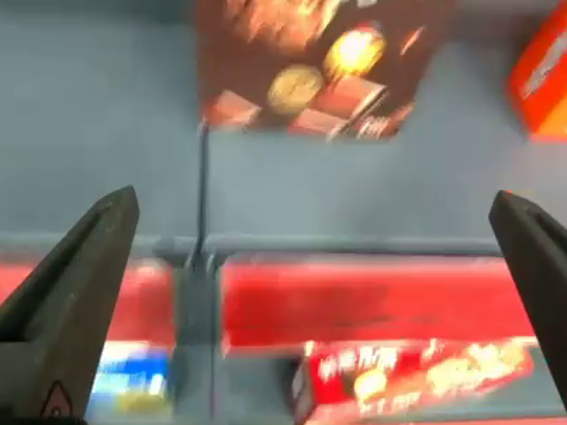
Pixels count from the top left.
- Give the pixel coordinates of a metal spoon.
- There isn't a metal spoon in this view.
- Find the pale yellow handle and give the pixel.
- This photo doesn't show any pale yellow handle.
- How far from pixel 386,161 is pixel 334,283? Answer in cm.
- Measured point to point, pixel 334,283 and pixel 386,161 are 6.7 centimeters apart.
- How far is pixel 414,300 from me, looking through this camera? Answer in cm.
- The estimated depth of pixel 414,300 from the camera is 19.2 centimeters.
